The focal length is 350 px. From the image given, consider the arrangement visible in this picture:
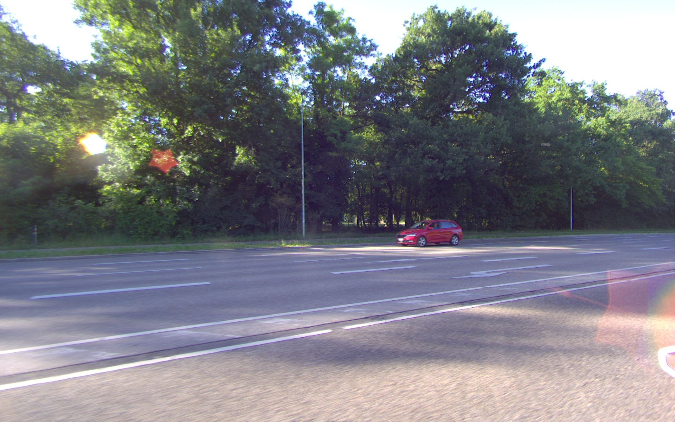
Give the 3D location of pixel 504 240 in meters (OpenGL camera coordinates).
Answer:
(10.86, -1.69, -22.84)

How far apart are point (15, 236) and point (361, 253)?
18018mm

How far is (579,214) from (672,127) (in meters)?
23.2

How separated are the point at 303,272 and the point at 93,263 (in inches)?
303

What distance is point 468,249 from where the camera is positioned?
16.1 metres

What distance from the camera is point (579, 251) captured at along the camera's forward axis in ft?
48.1

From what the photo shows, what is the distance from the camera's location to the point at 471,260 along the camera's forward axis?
11677 mm

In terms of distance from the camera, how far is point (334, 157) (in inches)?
1148

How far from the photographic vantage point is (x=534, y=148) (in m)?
22.9

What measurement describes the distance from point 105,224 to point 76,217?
2092mm

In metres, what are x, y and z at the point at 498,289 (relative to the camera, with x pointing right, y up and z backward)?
(3.25, -1.49, -7.09)

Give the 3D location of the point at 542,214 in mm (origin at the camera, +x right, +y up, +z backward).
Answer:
(22934, -69, -39264)

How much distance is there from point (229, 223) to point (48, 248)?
9689 mm

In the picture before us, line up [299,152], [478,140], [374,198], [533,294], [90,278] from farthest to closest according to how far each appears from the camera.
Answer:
[374,198] → [299,152] → [478,140] → [90,278] → [533,294]

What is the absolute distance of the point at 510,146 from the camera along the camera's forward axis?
29635 millimetres

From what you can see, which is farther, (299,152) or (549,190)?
(549,190)

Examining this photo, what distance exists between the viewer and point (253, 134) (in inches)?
965

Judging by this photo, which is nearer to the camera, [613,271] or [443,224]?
[613,271]

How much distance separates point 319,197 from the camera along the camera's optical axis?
26.1 meters

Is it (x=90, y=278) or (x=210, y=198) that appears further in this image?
(x=210, y=198)

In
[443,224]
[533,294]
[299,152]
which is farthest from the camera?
[299,152]

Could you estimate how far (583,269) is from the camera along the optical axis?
9.98 m

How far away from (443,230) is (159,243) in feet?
50.1
